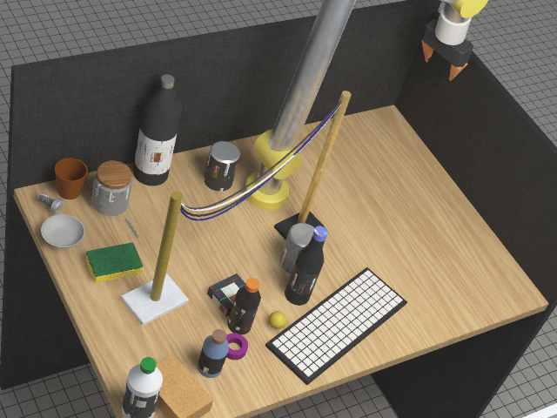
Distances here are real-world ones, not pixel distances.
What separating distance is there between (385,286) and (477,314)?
0.234 meters

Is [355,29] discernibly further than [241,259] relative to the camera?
Yes

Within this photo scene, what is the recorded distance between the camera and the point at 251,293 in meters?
2.221

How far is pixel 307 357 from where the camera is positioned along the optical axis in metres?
2.291

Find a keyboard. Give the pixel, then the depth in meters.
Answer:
(335, 326), 2.366 meters

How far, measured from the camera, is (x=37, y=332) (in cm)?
294.4

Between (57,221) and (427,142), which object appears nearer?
(57,221)

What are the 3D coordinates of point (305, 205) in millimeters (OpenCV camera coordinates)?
(65, -9, 2481)

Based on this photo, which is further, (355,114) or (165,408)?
(355,114)

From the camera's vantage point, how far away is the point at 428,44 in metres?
2.568

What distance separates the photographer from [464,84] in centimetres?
266.4

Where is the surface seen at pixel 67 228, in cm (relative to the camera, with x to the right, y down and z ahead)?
(-48.6, 4.5, 239.7)

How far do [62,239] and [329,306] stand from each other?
0.630 metres

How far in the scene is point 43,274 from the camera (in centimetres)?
275.5

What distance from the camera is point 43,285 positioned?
2.790m

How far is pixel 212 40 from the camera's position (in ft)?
7.853

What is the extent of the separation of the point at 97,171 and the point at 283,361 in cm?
60.8

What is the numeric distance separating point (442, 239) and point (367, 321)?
37.6 centimetres
